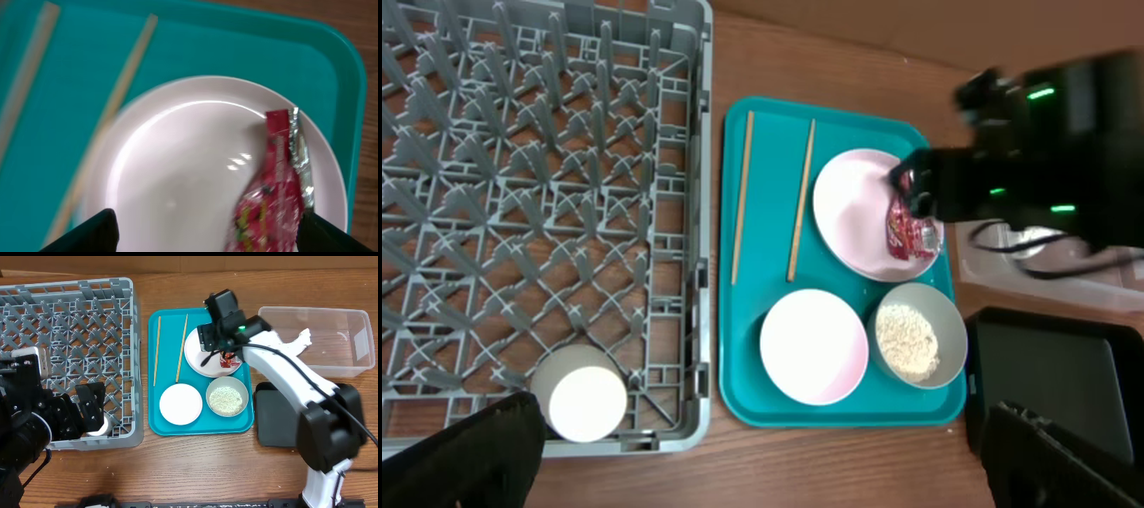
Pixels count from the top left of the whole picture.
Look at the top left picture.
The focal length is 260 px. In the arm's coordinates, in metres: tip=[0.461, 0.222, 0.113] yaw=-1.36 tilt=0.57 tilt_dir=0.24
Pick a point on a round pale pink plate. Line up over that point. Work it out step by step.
Round pale pink plate: at (169, 170)
Where the gripper would land: (209, 194)
Offset right in the image: about -0.031 m
Offset up in the image: about 0.018 m
Image right, in the arm's axes = (cos(yaw), sin(yaw)) = (cos(-1.36), sin(-1.36)) = (0.209, -0.978)
Image up, in the arm's axes = (-sin(yaw), cos(yaw)) = (0.978, 0.209)
Move = offset right * image right + offset up * image up = -0.031 * (0.209, -0.978) + 0.018 * (0.978, 0.209) = (0.011, 0.034) m
Target = tip + move = (0.461, 0.222) + (0.011, 0.034) = (0.472, 0.256) m
Length of the move = sqrt(0.011^2 + 0.034^2) = 0.036 m
Lined up to begin with (within 0.02 m)? 0.036 >= 0.02, so no
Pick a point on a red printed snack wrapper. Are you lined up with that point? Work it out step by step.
Red printed snack wrapper: at (267, 198)
Where the gripper would land: (209, 194)
Offset right in the image: about 0.041 m
Offset up in the image: about -0.001 m
Image right, in the arm's axes = (cos(yaw), sin(yaw)) = (cos(-1.36), sin(-1.36)) = (0.209, -0.978)
Image up, in the arm's axes = (-sin(yaw), cos(yaw)) = (0.978, 0.209)
Move = offset right * image right + offset up * image up = 0.041 * (0.209, -0.978) + (-0.001) * (0.978, 0.209) = (0.008, -0.040) m
Target = tip + move = (0.461, 0.222) + (0.008, -0.040) = (0.469, 0.182) m
Length of the move = sqrt(0.008^2 + (-0.040)^2) = 0.041 m
Lined up (within 0.02 m)? 0.041 >= 0.02, so no
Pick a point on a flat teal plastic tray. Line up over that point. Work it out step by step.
Flat teal plastic tray: at (192, 31)
Where the gripper would land: (209, 194)
Offset right in the image: about -0.015 m
Offset up in the image: about 0.136 m
Image right, in the arm's axes = (cos(yaw), sin(yaw)) = (cos(-1.36), sin(-1.36)) = (0.209, -0.978)
Image up, in the arm's axes = (-sin(yaw), cos(yaw)) = (0.978, 0.209)
Move = offset right * image right + offset up * image up = -0.015 * (0.209, -0.978) + 0.136 * (0.978, 0.209) = (0.130, 0.043) m
Target = tip + move = (0.461, 0.222) + (0.130, 0.043) = (0.591, 0.265) m
Length of the move = sqrt(0.130^2 + 0.043^2) = 0.137 m
Lined up to begin with (within 0.02 m)? 0.137 >= 0.02, so no
